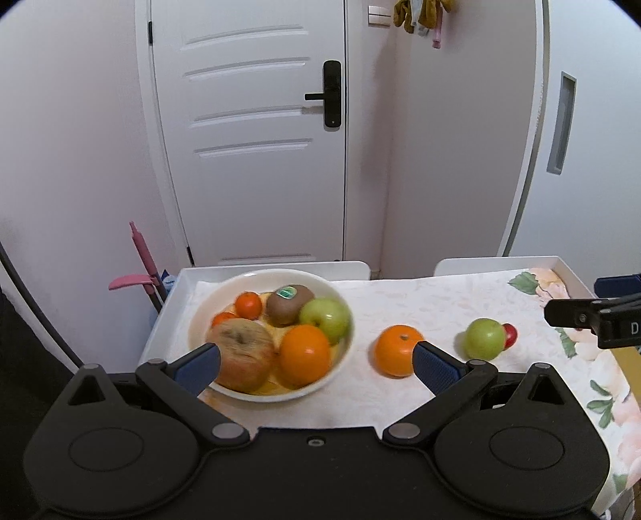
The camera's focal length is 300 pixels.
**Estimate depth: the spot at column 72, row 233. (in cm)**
62.3 cm, roughly.

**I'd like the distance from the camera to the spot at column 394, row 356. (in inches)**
Close to 11.5 in.

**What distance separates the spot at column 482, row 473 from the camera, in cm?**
Its depth is about 4.2 cm.

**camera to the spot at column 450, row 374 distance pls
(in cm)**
Around 10.0 cm.

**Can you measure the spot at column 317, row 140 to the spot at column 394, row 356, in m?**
The distance is about 1.042 m.

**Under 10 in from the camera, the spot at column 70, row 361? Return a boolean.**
false

